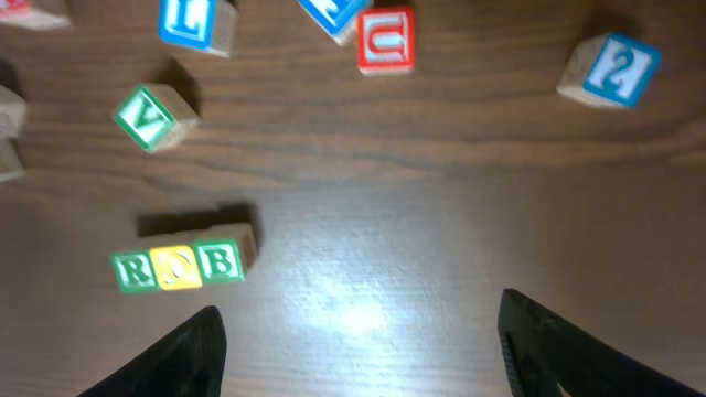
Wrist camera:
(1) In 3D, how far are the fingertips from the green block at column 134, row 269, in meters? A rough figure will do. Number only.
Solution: 0.21
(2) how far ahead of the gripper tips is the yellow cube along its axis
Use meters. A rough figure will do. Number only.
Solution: 0.12
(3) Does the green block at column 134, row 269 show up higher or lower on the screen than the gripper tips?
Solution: higher
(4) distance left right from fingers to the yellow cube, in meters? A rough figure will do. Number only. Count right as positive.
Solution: -0.12
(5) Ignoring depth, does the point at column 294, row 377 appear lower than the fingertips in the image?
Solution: yes
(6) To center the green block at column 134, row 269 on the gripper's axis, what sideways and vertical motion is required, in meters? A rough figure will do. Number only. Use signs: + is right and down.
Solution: -0.15, 0.07
